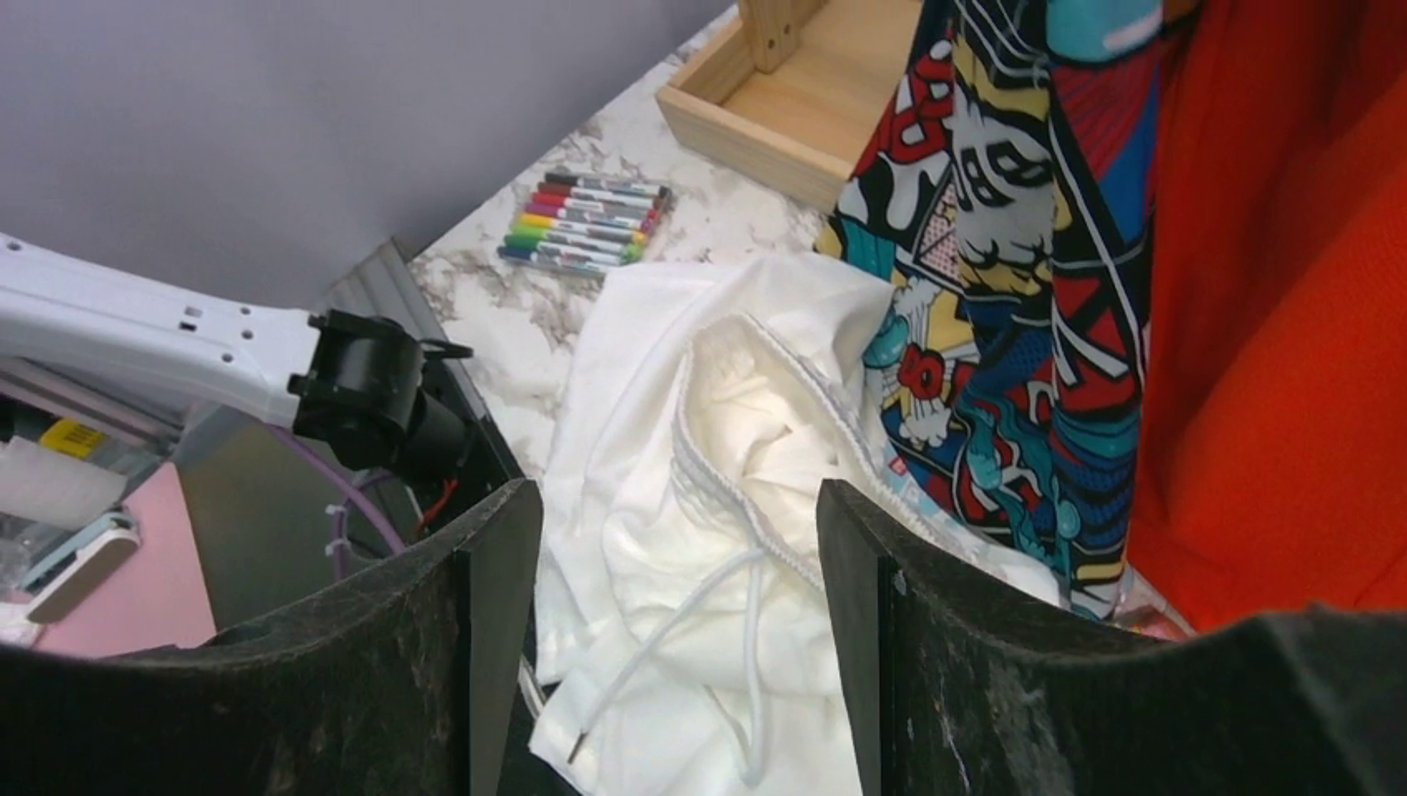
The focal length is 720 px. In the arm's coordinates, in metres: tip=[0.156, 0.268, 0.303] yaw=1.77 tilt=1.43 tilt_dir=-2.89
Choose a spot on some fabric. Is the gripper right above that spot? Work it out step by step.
Fabric: at (715, 385)
Where the gripper would land: (864, 685)
Offset right in the picture ≈ -0.069 m
Offset up in the picture ≈ 0.176 m
Picture right, in the arm's axes = (cos(yaw), sin(yaw)) = (cos(1.77), sin(1.77)) = (-0.198, 0.980)
Picture up, in the arm's axes = (-sin(yaw), cos(yaw)) = (-0.980, -0.198)
Move = offset right × picture right + offset up × picture up = -0.069 × (-0.198, 0.980) + 0.176 × (-0.980, -0.198) = (-0.159, -0.102) m
Target = tip + move = (0.156, 0.268) + (-0.159, -0.102) = (-0.003, 0.166) m
Distance to move = √((-0.159)² + (-0.102)²) = 0.189 m
Lined up (within 0.02 m)? 0.189 ≥ 0.02, so no
